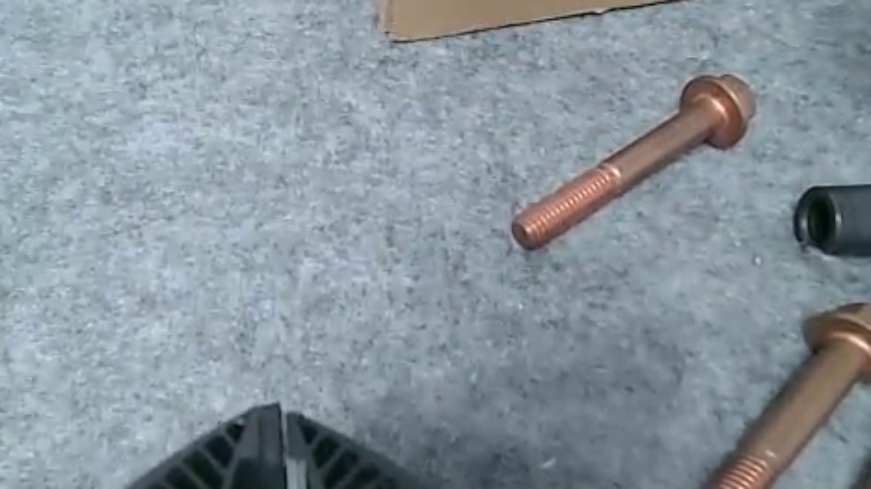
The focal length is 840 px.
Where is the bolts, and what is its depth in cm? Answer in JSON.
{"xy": [635, 164], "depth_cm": 21.6}
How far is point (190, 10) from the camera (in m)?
0.255
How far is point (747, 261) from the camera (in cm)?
21.3
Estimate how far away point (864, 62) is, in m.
0.249
